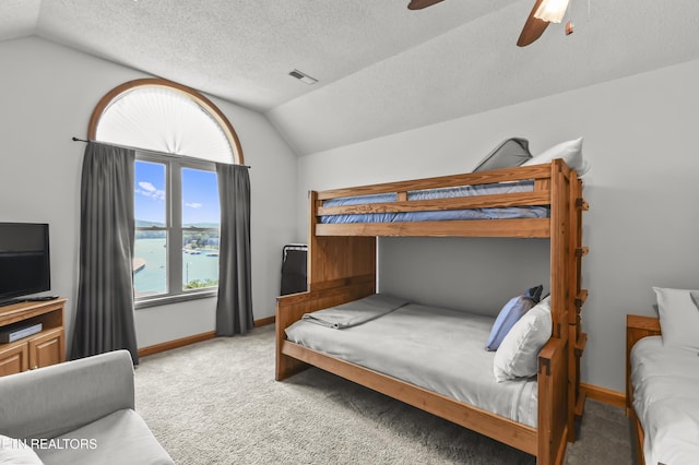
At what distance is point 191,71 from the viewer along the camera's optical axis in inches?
121

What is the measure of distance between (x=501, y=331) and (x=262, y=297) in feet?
10.00

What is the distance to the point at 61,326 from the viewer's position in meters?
2.42

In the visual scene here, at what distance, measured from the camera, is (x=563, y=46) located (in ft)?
7.50

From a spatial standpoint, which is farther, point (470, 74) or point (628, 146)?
point (470, 74)

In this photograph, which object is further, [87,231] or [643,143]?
[87,231]

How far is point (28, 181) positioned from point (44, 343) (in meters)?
1.27

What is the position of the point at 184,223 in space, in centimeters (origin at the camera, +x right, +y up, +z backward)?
(-185, 10, -358)

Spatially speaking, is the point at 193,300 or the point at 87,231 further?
the point at 193,300

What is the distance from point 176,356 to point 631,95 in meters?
4.43

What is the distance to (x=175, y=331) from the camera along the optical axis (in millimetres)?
3410

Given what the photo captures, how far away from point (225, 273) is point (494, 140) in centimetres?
317

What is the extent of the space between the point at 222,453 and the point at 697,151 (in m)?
3.49

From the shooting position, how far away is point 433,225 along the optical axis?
2180 mm

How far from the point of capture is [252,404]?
2.31 metres

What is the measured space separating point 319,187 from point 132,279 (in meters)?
2.39

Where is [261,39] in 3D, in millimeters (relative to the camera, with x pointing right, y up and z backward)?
(-701, 1536, -2555)

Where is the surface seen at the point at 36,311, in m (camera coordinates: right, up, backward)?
(-2.17, -0.55, -2.22)

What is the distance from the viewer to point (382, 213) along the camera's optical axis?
2.47m

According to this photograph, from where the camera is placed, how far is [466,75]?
2.75 m

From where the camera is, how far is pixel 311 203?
2.91 meters

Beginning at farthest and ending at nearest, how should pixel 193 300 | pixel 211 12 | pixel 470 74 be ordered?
1. pixel 193 300
2. pixel 470 74
3. pixel 211 12

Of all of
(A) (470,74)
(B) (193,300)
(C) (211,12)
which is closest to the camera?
(C) (211,12)
